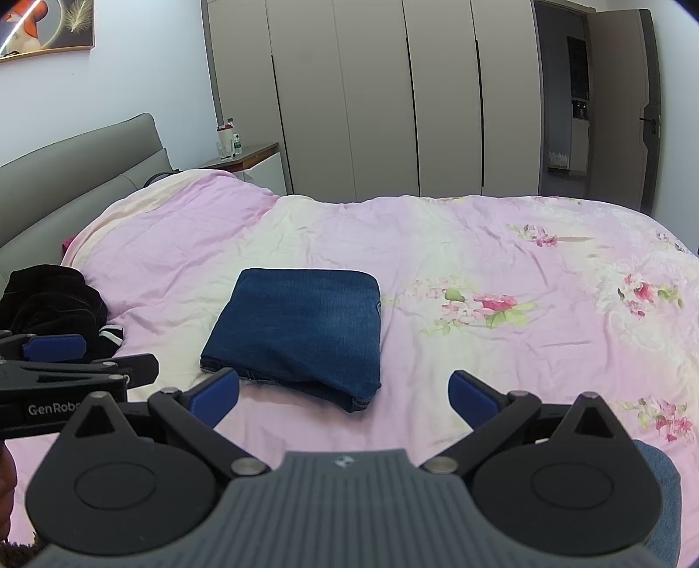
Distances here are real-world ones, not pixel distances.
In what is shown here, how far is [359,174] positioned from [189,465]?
2.191 meters

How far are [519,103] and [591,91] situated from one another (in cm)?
131.3

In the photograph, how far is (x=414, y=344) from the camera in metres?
0.480

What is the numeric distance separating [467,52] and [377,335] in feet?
6.538

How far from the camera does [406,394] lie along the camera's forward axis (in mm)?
403

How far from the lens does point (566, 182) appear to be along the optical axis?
3410 millimetres

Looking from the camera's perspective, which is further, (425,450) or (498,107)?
(498,107)

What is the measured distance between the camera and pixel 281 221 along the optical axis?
948 mm

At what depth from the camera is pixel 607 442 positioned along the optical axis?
5.2 centimetres

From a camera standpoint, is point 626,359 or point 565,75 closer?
point 626,359

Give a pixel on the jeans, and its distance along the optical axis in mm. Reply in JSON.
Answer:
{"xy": [301, 330], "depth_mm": 478}

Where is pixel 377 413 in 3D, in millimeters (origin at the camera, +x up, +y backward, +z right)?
(-144, -386, 35)

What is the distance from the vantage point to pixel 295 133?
196.7 centimetres

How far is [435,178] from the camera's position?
200.2cm

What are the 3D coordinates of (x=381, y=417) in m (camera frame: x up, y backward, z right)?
(-0.148, -0.379, 0.040)

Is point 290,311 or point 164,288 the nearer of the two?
point 290,311

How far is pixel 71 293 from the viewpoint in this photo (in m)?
0.510

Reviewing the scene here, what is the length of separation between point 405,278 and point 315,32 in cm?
189.5
